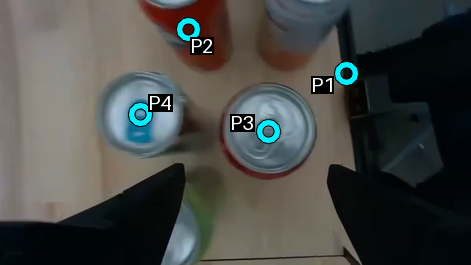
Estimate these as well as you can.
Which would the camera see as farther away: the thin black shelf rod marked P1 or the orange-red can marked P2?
It would be the thin black shelf rod.

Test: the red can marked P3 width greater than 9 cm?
No

